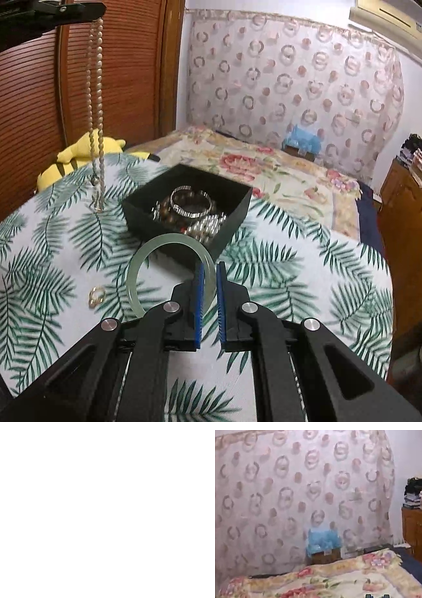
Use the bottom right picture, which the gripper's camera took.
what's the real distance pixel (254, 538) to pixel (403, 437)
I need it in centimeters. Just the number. 202.7
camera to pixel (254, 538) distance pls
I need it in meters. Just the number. 2.044
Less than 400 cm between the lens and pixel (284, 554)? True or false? True
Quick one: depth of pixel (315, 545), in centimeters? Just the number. 208.2
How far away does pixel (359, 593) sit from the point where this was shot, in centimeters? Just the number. 103.8
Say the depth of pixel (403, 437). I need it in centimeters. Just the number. 209.1
